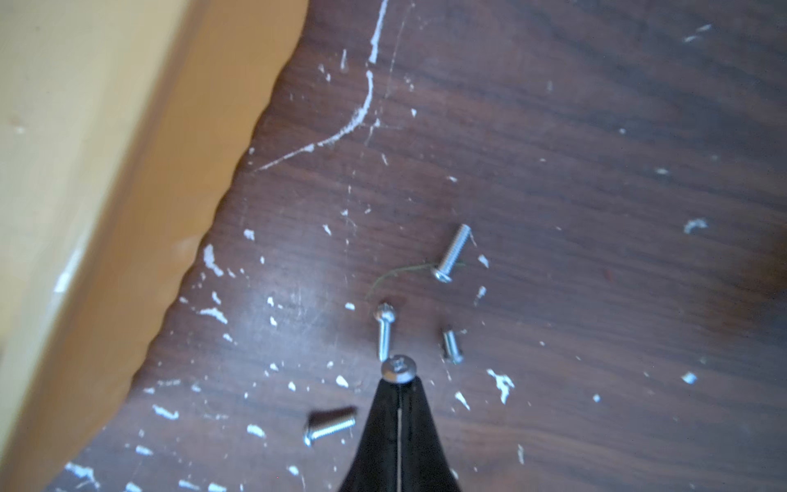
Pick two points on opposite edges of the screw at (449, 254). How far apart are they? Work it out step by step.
Physical size: about 2.3 cm
Opposite edges: (439, 280), (462, 224)
Size in the image = sqrt((462 - 439)^2 + (280 - 224)^2) = 61 px
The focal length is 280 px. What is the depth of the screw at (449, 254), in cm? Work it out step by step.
Distance = focal length * physical size / size in the image = 280 * 2.3 / 61 = 10.6 cm
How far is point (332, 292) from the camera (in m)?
0.12
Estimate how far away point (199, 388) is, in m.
0.12
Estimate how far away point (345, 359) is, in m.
0.12
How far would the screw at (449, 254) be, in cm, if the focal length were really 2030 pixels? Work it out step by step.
Distance = focal length * physical size / size in the image = 2030 * 2.3 / 61 = 76.5 cm
